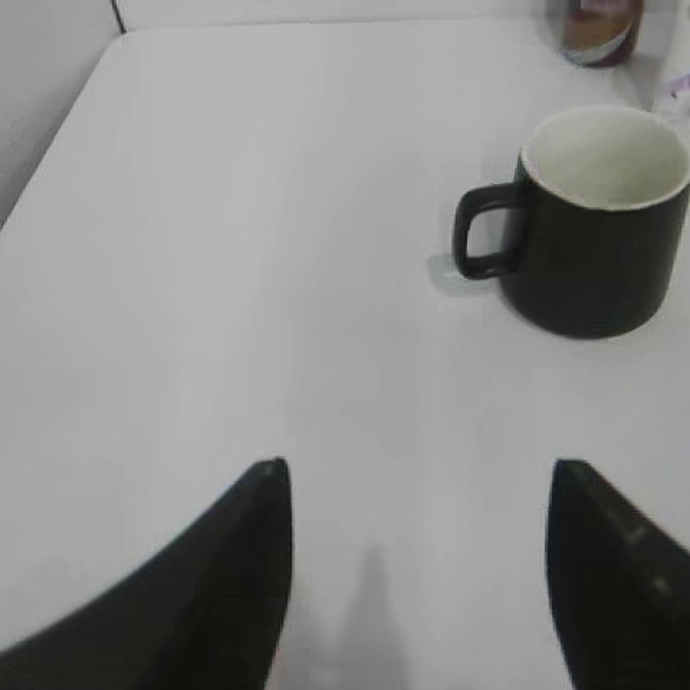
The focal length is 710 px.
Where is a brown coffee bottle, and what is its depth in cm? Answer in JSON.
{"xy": [600, 28], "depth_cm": 51.5}
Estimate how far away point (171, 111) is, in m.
0.517
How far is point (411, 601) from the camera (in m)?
0.277
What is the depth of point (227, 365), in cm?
35.8
